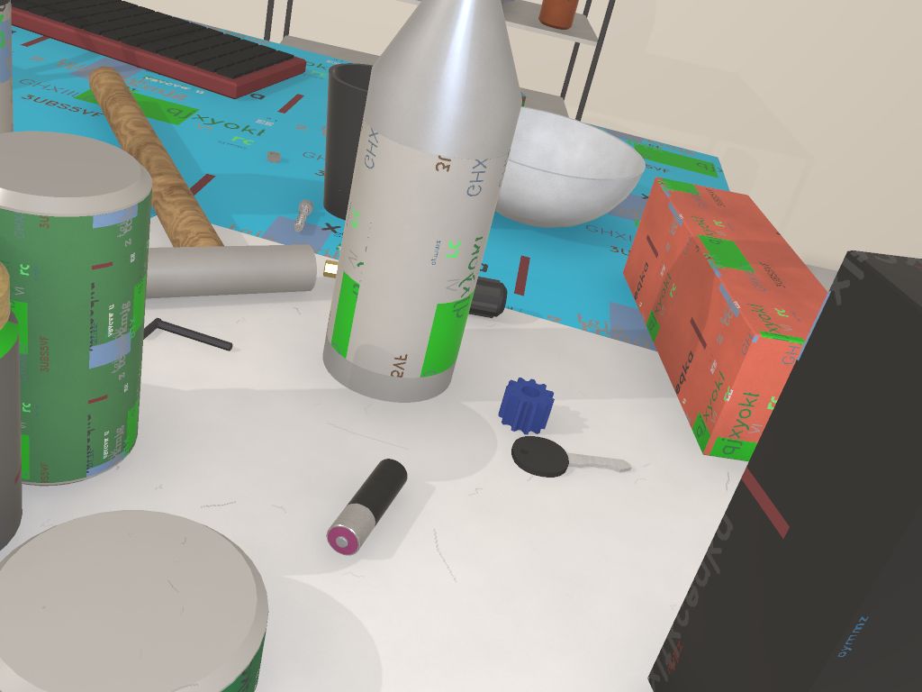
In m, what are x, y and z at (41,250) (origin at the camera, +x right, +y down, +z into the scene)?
(-0.138, -0.031, 0.312)

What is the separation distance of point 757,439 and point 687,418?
0.042 m

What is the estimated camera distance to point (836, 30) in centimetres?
279.5

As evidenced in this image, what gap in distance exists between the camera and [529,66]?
2.852m

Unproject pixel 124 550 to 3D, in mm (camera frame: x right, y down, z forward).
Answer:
(-107, 65, 301)

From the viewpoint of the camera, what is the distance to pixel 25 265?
1.030ft

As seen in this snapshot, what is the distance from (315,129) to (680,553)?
0.508 m

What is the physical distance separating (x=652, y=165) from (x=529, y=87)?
2069mm

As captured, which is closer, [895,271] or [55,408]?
[895,271]

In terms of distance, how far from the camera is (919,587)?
9.79 inches

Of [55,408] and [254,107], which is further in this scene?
[254,107]

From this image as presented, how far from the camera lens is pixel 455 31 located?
1.282 feet

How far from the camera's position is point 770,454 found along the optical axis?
289mm

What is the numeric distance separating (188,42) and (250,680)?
712 millimetres

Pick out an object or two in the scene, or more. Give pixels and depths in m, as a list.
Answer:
- battery [366, 507]: 0.376 m
- hex key [186, 333]: 0.475 m

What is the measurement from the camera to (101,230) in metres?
0.318

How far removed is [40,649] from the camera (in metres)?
0.264

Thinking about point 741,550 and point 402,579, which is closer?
point 741,550
